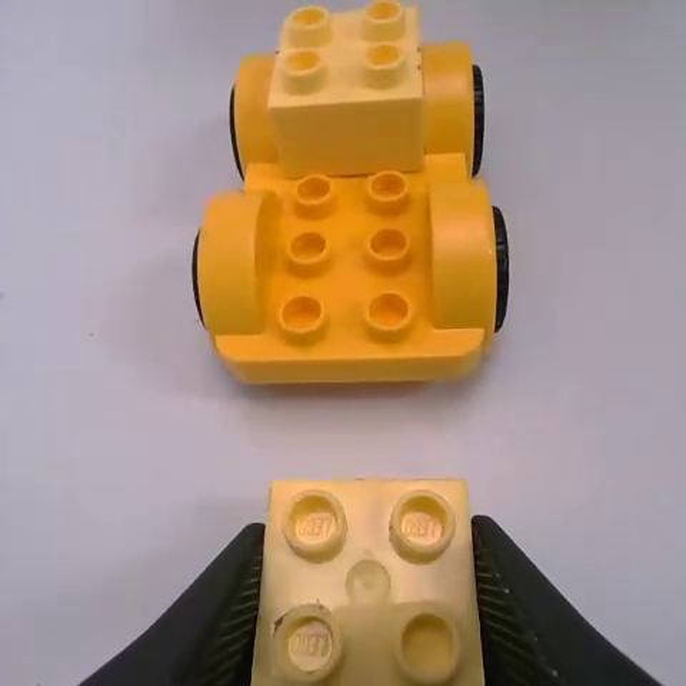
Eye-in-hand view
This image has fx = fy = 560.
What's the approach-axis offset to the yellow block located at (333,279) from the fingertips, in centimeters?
Roughly 3.5 cm ahead of the tips.
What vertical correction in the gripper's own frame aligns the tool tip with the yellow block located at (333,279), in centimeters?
It's 3.6 cm up.
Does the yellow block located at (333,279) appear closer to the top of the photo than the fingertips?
Yep.
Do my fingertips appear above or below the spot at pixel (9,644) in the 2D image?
The fingertips appear above the spot at pixel (9,644) in the 2D image.
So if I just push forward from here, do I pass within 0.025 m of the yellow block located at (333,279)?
nope
